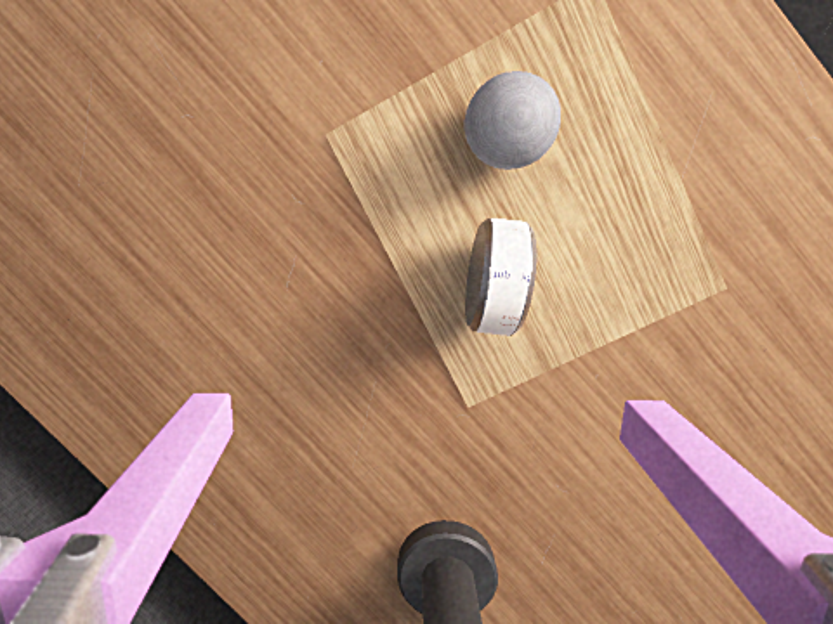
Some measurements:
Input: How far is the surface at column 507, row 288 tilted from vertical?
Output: around 88°
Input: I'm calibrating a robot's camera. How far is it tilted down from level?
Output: around 78°
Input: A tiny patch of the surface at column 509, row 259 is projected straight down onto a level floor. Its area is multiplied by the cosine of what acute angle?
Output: around 25°
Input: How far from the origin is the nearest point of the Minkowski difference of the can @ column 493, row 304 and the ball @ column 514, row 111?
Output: around 36 mm
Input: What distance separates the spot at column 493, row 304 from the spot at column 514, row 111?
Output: around 128 mm
